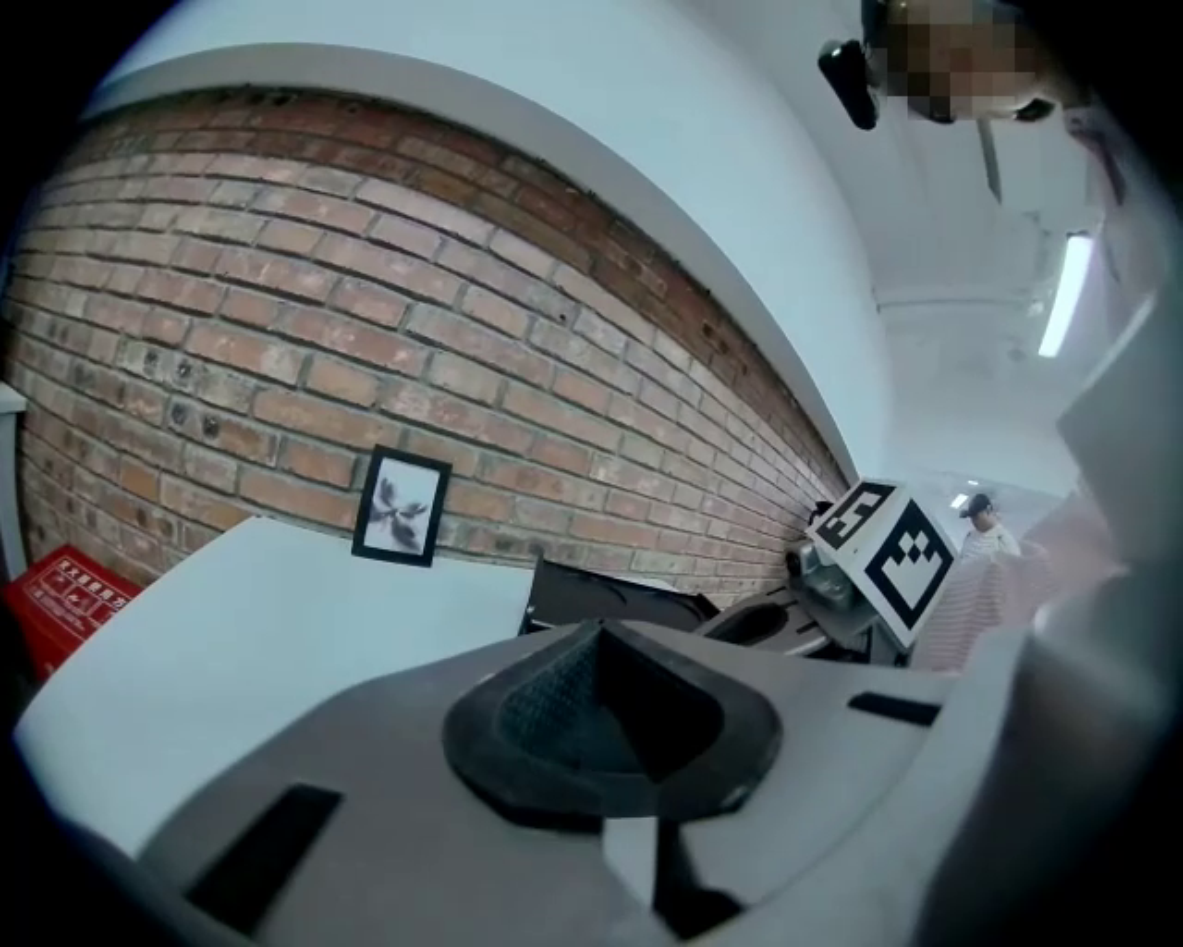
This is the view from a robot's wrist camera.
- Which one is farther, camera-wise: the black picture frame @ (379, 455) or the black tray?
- The black picture frame.
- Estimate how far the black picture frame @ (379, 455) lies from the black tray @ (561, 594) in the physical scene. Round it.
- 30 centimeters.
